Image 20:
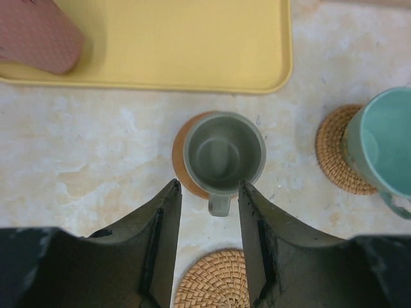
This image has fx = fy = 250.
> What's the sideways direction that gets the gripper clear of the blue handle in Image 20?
left
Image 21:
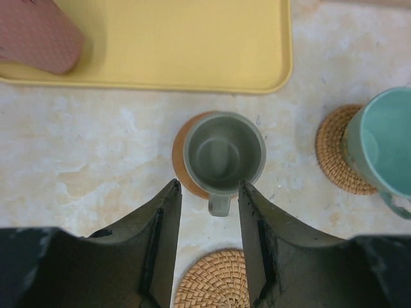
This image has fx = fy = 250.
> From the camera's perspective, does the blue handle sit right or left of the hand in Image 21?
right
